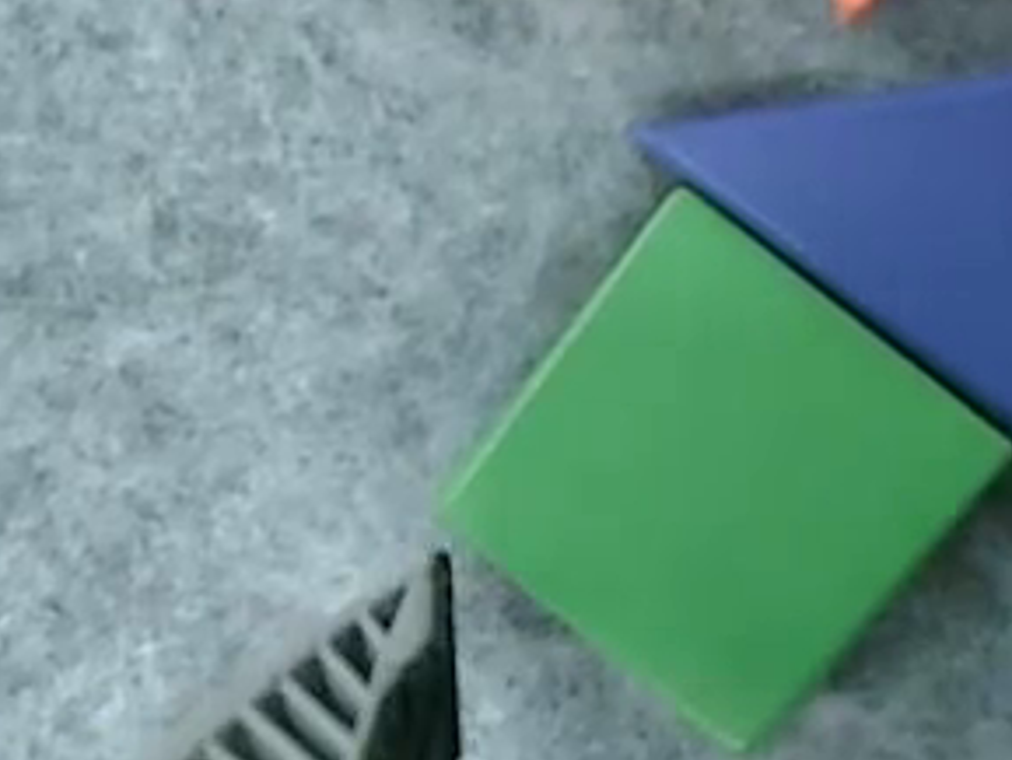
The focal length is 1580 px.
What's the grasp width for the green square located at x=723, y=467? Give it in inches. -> Approximately 1.4in
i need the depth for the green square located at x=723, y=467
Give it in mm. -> Approximately 133mm
